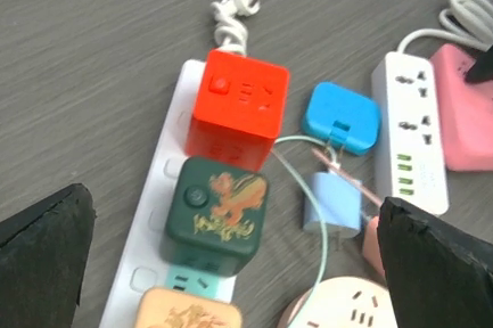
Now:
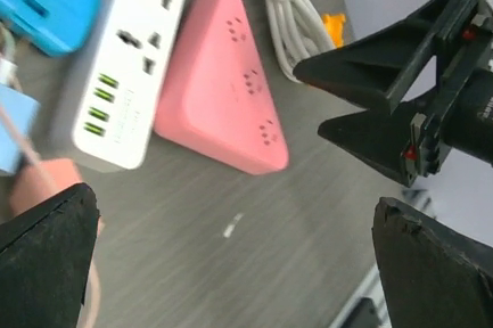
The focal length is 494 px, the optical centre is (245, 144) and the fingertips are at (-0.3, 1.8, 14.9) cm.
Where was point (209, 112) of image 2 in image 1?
[483, 138]
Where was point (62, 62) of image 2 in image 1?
[367, 155]
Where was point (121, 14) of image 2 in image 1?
[395, 111]
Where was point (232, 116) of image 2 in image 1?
out of view
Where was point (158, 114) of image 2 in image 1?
[448, 156]
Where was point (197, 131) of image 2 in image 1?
[481, 154]
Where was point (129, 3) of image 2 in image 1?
[398, 103]
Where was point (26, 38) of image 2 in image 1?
[341, 147]
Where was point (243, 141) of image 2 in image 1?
out of view
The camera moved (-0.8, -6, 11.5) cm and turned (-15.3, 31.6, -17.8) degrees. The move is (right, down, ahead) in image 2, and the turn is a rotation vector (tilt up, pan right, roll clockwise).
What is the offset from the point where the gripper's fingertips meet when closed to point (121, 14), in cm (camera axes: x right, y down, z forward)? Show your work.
Match in image 1: (395, 111)
Lens distortion: small
Corrected for the turn = (395, 111) rotated by (15.3, -31.6, 17.8) degrees = (144, -20)
Shift in y = -20 - 14 = -34 px
Pixels from centre = -20 - 144 = -164 px
Depth = (focal length * move down - pixels from centre * move ahead) / shift = (494 * (-6) - (-164) * 11.5) / (-34) = (-2964 - (-1886)) / (-34) = -1078 / (-34) = 31.7 cm
Right of the camera = (x - centre x) * depth / focal length = (121 - 245) * 31.7 / 494 = -8.0 cm
Down from the camera = (y - centre y) * depth / focal length = (14 - 144) * 31.7 / 494 = -8.3 cm
From the fingertips = (right, down, depth) - fingertips = (-8.0, -8.3, 31.7) - (-0.3, 1.8, 14.9) = (-7.7, -10.1, 16.8) cm
Between the fingers? no
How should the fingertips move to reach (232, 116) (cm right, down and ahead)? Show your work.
Match in image 1: out of view, so can't triangulate
Depth by eye ~ 35.7 cm
Right of the camera = (x - centre x) * depth / focal length = (232 - 245) * 35.7 / 494 = -0.9 cm
Down from the camera = (y - centre y) * depth / focal length = (116 - 144) * 35.7 / 494 = -2.0 cm
From the fingertips = (right, down, depth) - fingertips = (-0.9, -2.0, 35.7) - (-0.3, 1.8, 14.9) = (-0.6, -3.8, 20.8) cm
Between the fingers? no
